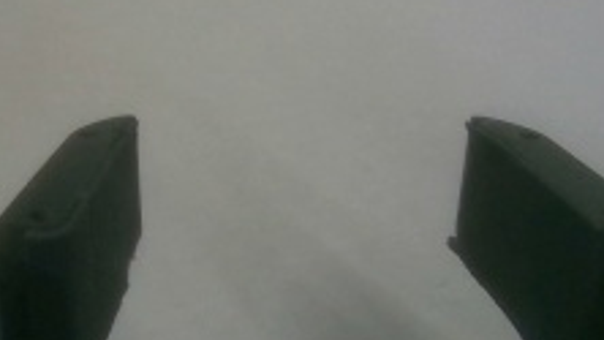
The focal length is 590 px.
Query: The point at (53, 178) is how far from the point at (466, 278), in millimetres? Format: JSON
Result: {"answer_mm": 107}
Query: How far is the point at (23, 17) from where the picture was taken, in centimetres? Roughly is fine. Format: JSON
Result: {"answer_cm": 21}
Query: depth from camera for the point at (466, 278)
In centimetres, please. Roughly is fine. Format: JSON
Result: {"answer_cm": 15}
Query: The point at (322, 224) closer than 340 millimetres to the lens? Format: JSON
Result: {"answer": true}
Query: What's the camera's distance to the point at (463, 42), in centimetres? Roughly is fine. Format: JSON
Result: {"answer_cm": 20}
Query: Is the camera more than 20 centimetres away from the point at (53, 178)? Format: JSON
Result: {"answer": false}
